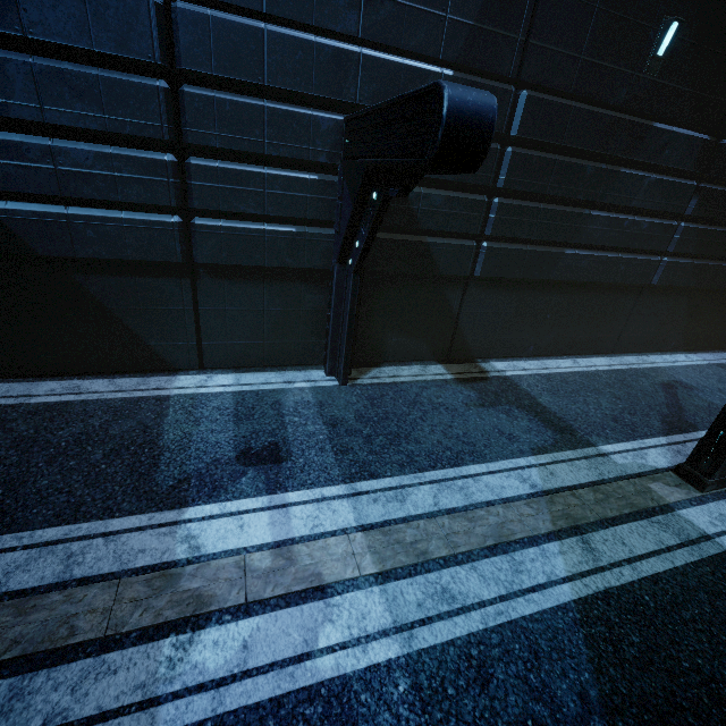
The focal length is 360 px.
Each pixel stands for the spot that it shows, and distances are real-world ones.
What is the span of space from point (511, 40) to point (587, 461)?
25.5 feet

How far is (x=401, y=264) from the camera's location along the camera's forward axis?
7.77 metres

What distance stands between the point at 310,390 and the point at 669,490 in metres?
6.61

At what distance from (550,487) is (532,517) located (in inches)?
36.8

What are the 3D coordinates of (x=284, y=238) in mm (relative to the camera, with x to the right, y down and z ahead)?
(-1480, -2331, 6812)

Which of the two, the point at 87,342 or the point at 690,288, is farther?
the point at 690,288

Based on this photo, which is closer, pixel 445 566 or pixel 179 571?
pixel 179 571

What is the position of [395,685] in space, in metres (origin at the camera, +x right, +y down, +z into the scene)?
(0.29, 2.94, 3.31)

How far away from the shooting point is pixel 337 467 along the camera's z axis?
223 inches

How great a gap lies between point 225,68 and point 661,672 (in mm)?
9264

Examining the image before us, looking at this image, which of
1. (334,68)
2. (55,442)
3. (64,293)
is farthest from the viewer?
(64,293)

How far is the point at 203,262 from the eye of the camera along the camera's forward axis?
659cm

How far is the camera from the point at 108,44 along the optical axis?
4969mm

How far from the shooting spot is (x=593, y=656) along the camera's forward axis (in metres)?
3.72

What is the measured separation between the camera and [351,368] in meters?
8.27

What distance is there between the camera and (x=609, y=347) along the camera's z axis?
37.5 feet

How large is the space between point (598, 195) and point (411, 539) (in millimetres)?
8708

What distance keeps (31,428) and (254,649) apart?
5.00 meters

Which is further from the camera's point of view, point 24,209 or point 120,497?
point 24,209

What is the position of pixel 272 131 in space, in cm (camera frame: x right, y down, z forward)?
(-149, -382, 598)

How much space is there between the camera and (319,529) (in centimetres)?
470

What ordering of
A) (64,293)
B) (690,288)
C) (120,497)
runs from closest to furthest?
(120,497) → (64,293) → (690,288)

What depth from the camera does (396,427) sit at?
6.81 meters
